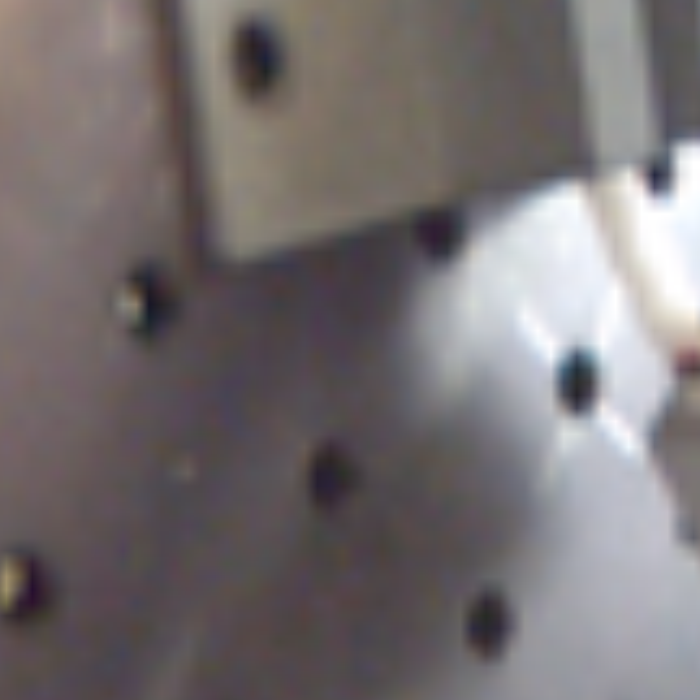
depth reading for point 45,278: 13 cm
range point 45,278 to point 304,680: 4 cm
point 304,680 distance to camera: 14 cm
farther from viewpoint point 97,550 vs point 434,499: Point 434,499
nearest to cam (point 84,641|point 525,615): Point 84,641
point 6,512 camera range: 12 cm
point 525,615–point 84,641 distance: 5 cm
